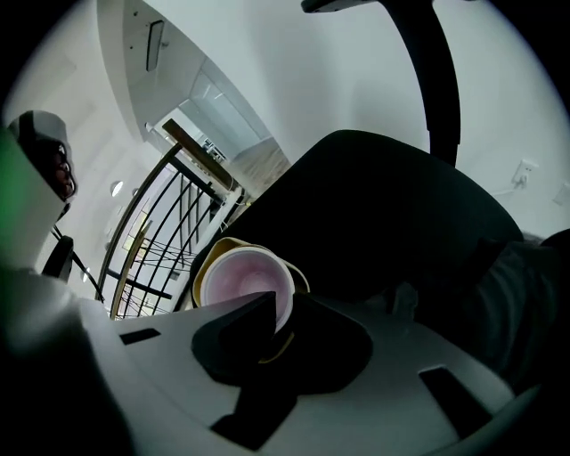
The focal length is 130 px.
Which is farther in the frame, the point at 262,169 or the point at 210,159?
the point at 262,169

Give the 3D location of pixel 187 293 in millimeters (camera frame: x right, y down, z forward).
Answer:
(-1159, 802, 1352)

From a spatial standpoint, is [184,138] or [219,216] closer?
[184,138]

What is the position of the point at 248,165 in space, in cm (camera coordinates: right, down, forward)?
(-64.9, -120.4, 242.4)

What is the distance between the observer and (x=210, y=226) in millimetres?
1648

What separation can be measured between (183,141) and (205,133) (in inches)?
113.57

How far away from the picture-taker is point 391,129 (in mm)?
297

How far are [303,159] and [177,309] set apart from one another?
2054 millimetres

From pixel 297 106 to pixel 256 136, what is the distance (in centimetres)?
333.7

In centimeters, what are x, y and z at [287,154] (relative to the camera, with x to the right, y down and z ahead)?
(2.4, -38.2, 65.3)

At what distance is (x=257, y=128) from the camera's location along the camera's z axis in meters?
2.77

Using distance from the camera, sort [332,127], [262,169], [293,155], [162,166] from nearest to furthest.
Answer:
[332,127], [293,155], [162,166], [262,169]

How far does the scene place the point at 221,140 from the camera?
11.306 feet

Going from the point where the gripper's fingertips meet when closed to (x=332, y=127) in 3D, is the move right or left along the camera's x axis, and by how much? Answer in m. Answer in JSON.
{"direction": "right", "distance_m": 0.189}

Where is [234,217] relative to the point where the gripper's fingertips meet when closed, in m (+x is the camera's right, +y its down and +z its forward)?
(-0.566, -0.172, 1.454)

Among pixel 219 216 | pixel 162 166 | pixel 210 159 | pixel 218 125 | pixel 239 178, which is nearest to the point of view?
pixel 162 166

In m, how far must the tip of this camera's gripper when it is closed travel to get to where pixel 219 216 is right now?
1.74

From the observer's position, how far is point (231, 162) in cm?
360.5

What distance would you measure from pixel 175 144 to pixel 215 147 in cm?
290.9

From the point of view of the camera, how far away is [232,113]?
2.59 meters

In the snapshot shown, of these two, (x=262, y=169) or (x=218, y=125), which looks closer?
(x=262, y=169)

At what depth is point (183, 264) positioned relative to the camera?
4.940 ft

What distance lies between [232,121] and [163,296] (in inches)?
155.96

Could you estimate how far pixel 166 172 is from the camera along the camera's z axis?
4.593 feet

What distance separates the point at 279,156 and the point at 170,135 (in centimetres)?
142.8

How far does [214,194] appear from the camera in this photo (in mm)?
1570
